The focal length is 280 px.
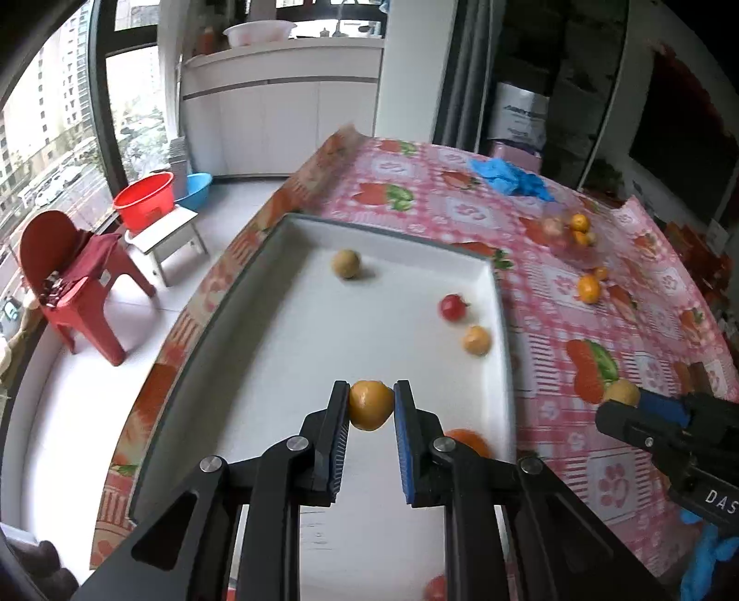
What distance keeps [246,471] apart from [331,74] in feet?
4.391

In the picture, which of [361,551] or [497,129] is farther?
[497,129]

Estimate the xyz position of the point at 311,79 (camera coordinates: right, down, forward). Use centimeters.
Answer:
(-25.9, -101.0, 89.2)

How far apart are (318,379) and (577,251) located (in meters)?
0.324

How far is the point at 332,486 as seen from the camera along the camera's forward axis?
0.066 metres

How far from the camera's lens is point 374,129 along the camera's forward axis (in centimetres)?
101.6

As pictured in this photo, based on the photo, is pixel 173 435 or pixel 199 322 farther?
pixel 199 322

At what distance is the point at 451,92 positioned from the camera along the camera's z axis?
32.50 inches

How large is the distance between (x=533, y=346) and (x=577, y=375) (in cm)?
5.1

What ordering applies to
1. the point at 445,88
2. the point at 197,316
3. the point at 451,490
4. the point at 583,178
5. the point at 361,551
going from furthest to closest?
the point at 583,178 → the point at 445,88 → the point at 197,316 → the point at 361,551 → the point at 451,490

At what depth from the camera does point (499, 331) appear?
0.597 ft

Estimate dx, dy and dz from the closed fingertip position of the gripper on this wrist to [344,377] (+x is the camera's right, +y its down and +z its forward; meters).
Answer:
(-0.017, 0.004, 0.046)

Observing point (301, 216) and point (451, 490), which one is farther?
point (301, 216)

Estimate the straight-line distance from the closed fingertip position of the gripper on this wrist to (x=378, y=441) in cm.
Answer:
4.4

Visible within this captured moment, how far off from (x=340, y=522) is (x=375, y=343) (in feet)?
0.390

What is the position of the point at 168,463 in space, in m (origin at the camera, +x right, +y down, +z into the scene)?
(-0.116, 0.084, 0.115)

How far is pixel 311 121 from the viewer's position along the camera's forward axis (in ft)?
3.469

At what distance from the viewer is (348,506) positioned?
0.127 m

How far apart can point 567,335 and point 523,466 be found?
0.215 meters

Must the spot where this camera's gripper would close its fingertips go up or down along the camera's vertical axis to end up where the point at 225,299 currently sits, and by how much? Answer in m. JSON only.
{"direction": "up", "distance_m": 0.045}

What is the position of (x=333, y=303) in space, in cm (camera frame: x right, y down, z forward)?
(-2.9, -0.9, 21.5)

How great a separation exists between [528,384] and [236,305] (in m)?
0.221

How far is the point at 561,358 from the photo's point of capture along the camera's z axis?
205 millimetres

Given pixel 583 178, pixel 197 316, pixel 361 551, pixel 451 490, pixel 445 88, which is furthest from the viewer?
pixel 583 178

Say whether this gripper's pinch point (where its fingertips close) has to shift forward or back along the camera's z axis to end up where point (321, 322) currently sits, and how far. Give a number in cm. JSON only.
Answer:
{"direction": "forward", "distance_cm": 7.1}

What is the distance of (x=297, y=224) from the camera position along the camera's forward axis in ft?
0.784

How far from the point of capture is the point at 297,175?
0.976 ft
